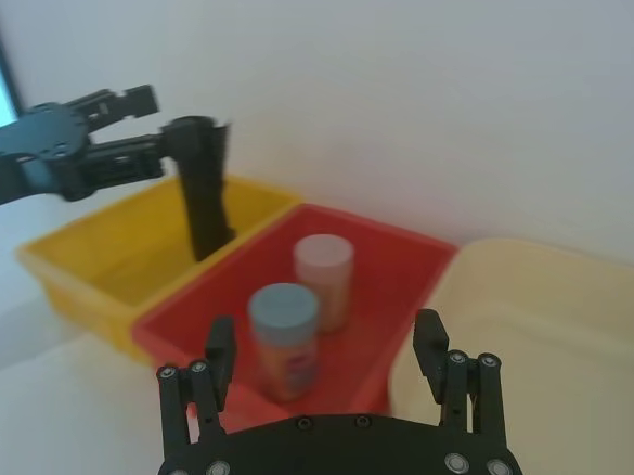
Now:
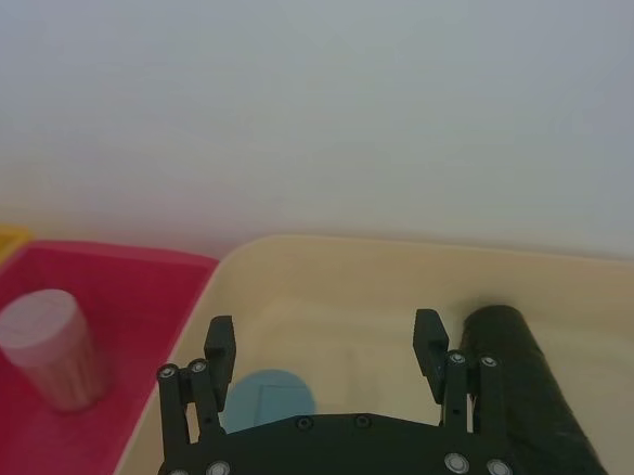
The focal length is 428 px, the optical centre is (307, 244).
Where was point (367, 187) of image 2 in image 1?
[616, 211]
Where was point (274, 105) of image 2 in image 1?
[549, 128]
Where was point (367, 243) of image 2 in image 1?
[602, 261]
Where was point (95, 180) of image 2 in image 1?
[363, 168]
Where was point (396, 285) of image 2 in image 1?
[619, 308]
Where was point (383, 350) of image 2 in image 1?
[592, 365]
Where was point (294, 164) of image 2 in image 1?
[548, 180]
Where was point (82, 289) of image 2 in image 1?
hidden
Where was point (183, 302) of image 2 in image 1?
[413, 277]
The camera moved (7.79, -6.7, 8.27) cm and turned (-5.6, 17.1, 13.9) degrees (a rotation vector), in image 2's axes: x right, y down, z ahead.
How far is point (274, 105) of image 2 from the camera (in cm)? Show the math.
Match in image 1: (549, 128)
Lens distortion: small
With the camera's turn undone = (549, 128) rotated by (5.6, -17.1, -13.9) degrees = (371, 59)
Parallax in x = 371 - 274 = 97 px
Pixels from centre = 371 - 307 = 64 px
Depth = (focal length * move right - pixels from centre * move ahead) / parallax = (428 * 7.79 - 64 * 8.27) / 97 = (3334.12 - 529.28) / 97 = 2804.84 / 97 = 28.9 cm
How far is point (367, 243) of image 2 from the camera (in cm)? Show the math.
Match in image 1: (602, 261)
Lens distortion: small
With the camera's turn undone = (602, 261) rotated by (5.6, -17.1, -13.9) degrees = (436, 172)
Parallax in y = 172 - 243 = -71 px
Pixels from centre = 172 - 244 = -72 px
Depth = (focal length * move down - pixels from centre * move ahead) / parallax = (428 * (-6.7) - (-72) * 8.27) / (-71) = (-2867.6 - (-595.44)) / (-71) = -2272.16 / (-71) = 32.0 cm
